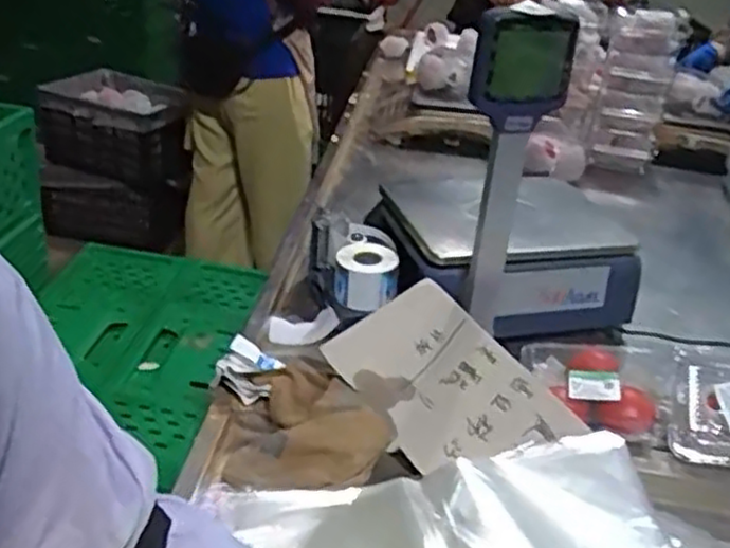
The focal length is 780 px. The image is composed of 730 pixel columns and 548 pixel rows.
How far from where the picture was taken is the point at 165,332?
1219 mm

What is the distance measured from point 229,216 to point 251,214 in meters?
0.073

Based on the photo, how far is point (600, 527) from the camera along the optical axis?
0.801 m

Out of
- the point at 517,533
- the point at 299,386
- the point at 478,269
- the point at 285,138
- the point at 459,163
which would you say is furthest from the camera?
the point at 285,138

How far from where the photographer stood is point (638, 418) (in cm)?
91.4

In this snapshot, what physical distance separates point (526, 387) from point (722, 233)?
904mm

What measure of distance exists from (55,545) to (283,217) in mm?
1741

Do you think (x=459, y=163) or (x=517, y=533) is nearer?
(x=517, y=533)

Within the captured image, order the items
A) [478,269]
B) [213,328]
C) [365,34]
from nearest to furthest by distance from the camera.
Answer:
[478,269], [213,328], [365,34]

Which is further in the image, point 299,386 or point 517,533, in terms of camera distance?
point 299,386

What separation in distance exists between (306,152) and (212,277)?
0.707m

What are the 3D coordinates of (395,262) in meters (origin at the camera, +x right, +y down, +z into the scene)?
(0.042, -0.016, 1.091)

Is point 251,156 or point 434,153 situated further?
point 251,156

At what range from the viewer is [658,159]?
1.843 meters

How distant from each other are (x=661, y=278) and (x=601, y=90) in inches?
24.00

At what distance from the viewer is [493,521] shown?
2.625 ft

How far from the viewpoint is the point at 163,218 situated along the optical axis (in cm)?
244.5

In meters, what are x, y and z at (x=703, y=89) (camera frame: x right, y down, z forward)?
(0.814, -0.445, 1.875)

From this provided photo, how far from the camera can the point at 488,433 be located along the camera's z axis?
0.893m

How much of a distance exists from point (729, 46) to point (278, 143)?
1.220 meters

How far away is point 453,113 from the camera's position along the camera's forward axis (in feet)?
5.649

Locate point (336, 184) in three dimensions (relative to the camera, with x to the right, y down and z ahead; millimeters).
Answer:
(-57, -183, 1594)

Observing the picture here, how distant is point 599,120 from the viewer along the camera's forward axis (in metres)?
1.751
